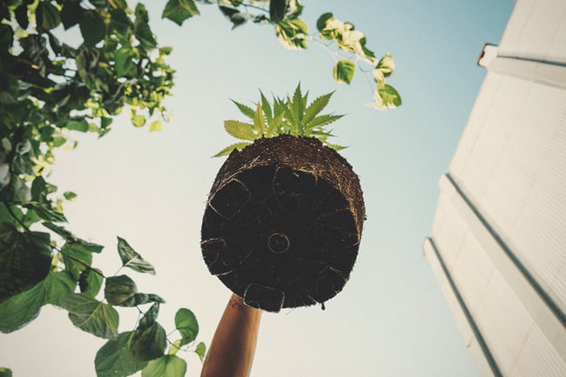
Seen from the camera, the spot at (279, 202) lies further off than the spot at (8, 281) by about thirty-three centimetres.
Comparing how far the green leaf at (91, 315) and the spot at (115, 2) are from the camera, the nearer is the green leaf at (91, 315).
The estimated depth of the spot at (93, 311) from the camera is forty-nine centimetres.
